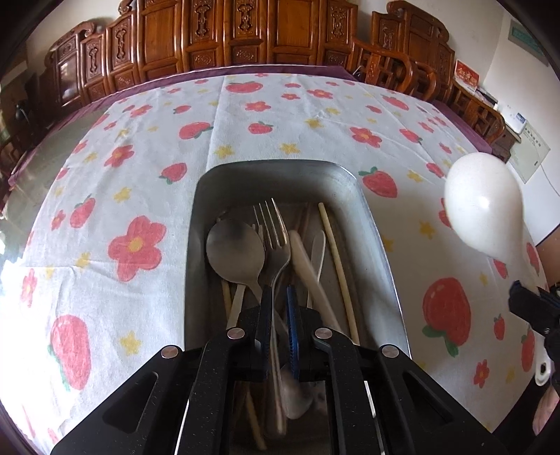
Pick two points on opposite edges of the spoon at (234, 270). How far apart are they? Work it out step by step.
Physical size ~ 3.3 cm
Edge pixels: (219, 275), (263, 263)
Apparent size = sqrt((263 - 219)**2 + (275 - 263)**2) = 46 px
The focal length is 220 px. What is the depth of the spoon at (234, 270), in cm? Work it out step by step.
Distance = focal length * physical size / apparent size = 220 * 3.3 / 46 = 15.8 cm
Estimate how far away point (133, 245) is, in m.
0.174
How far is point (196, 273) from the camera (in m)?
0.129
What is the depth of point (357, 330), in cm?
14.7
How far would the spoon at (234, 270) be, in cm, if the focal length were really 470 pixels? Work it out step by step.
Distance = focal length * physical size / apparent size = 470 * 3.3 / 46 = 33.7 cm
